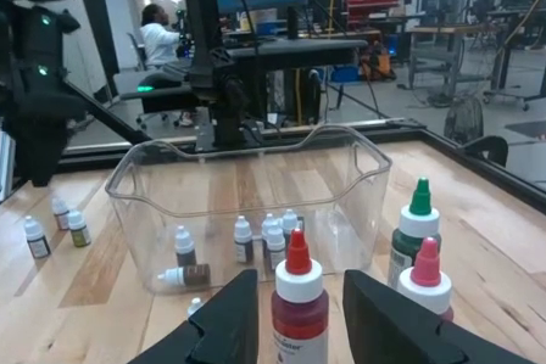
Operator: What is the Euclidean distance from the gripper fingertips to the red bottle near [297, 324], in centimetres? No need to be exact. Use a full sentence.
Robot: From the end effector fingertips to the red bottle near [297, 324] it is 13 centimetres.
